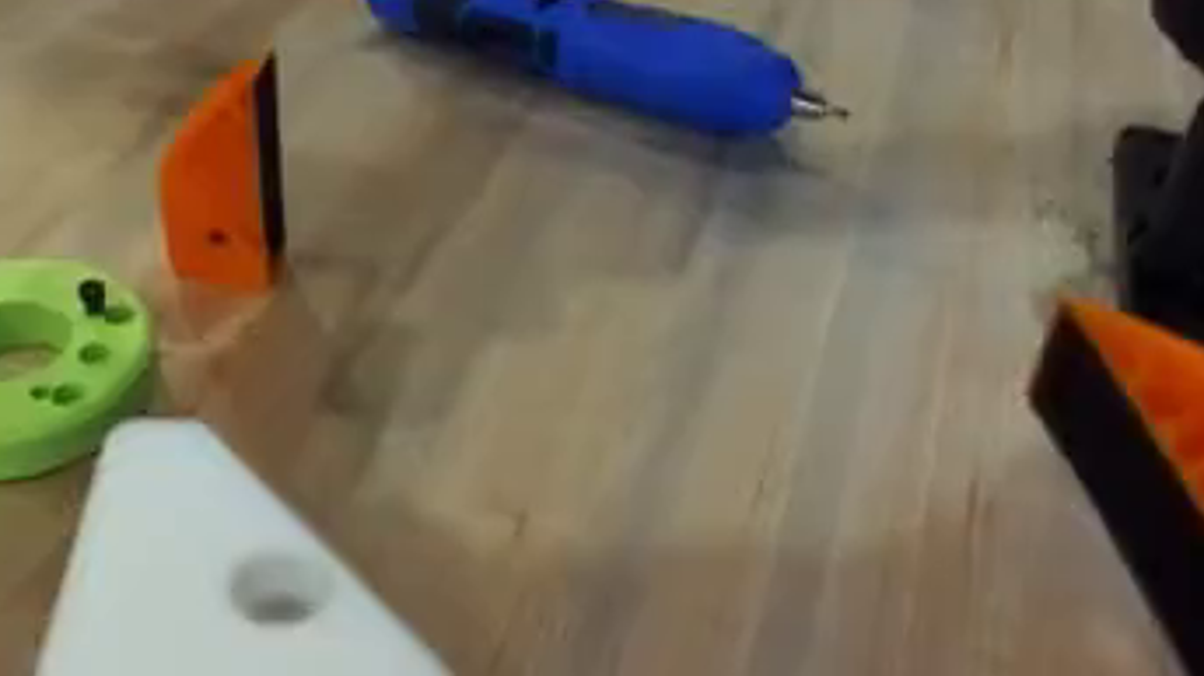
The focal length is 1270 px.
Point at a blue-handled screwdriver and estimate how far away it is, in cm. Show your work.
Position in the image: (652, 61)
Edges: (595, 96), (622, 2)
Size in pixels = √((622 - 595)² + (96 - 2)²) = 98 px
True size ≈ 4.2 cm
Distance = focal length · true size / size in pixels = 1270 · 4.2 / 98 = 54.4 cm
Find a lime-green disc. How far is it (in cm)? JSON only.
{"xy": [8, 359], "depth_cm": 42.2}
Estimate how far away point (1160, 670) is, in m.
0.343
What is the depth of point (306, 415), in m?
0.410
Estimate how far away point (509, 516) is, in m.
0.379
